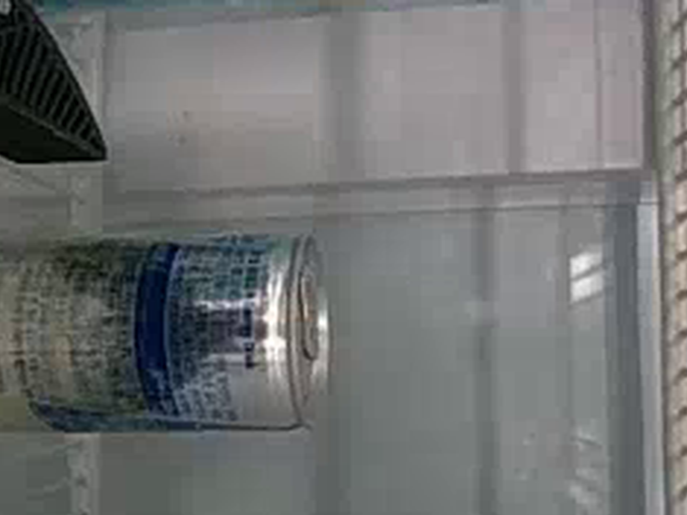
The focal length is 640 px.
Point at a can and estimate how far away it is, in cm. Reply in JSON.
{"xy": [95, 335], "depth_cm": 14.9}
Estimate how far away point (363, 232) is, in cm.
31.3
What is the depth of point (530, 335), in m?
0.307
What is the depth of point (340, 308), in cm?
31.7
